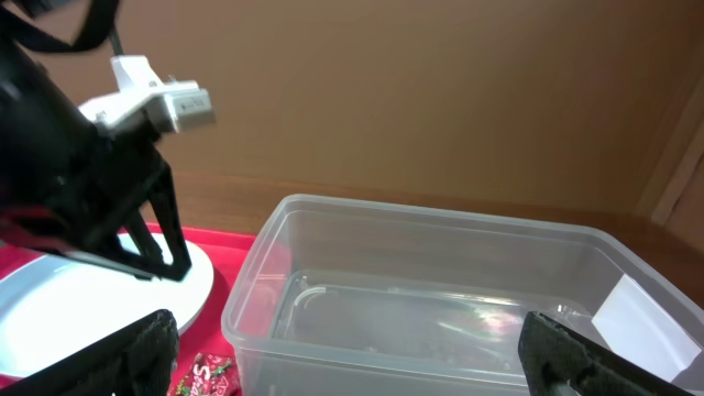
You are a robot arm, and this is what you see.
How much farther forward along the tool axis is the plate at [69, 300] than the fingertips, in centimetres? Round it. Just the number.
18
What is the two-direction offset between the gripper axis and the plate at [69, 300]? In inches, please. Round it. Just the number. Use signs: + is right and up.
[-10, -6]
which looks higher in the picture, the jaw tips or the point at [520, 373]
the jaw tips
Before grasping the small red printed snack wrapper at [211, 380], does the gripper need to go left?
yes
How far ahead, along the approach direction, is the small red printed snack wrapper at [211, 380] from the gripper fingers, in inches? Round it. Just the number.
4
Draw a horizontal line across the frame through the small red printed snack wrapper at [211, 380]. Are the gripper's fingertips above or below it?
above
